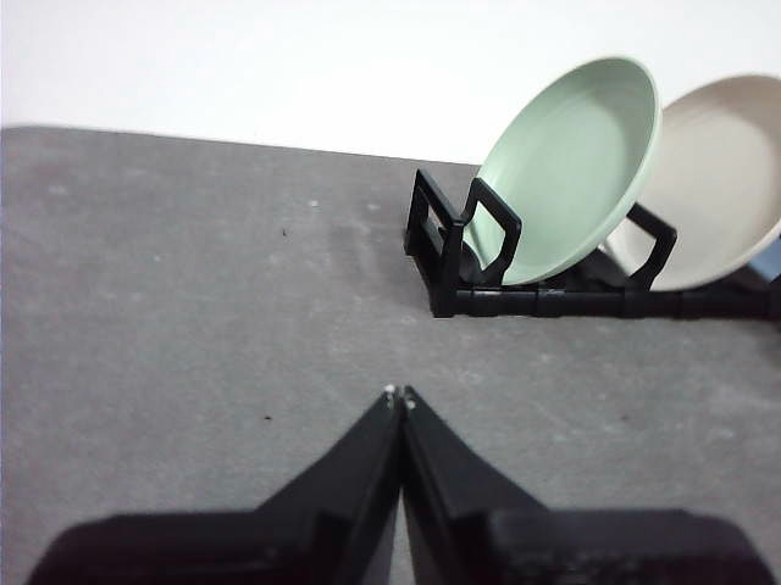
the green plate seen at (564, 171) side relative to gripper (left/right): Right
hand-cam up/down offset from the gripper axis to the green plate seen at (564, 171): Up: 0.2 in
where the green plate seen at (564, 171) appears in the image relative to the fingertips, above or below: Above
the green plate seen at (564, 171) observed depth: 18.4 in
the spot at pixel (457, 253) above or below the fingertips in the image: Above
